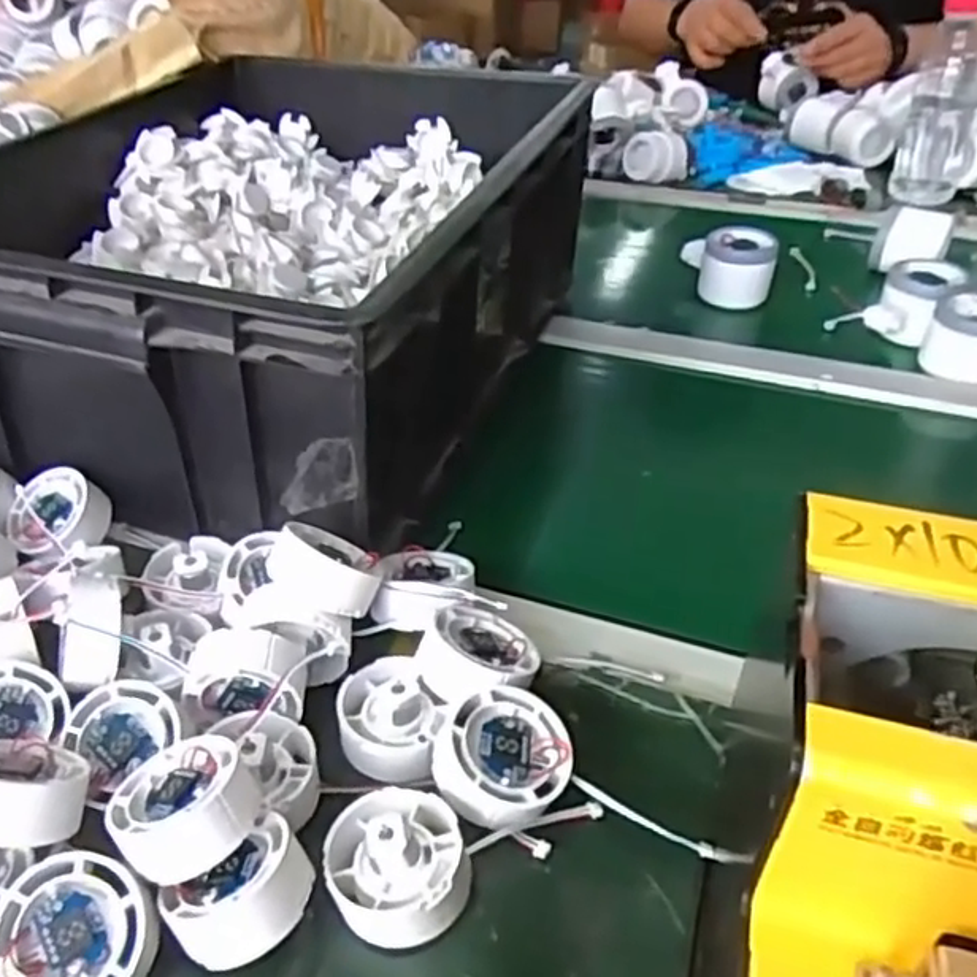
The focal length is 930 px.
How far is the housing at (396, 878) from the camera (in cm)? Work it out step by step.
Edges: (396, 786), (396, 950)
Actual span: about 6.4 cm
Span in pixels = 950 - 786 = 164 px
Depth = focal length * actual span / span in pixels = 930 * 6.4 / 164 = 36.3 cm
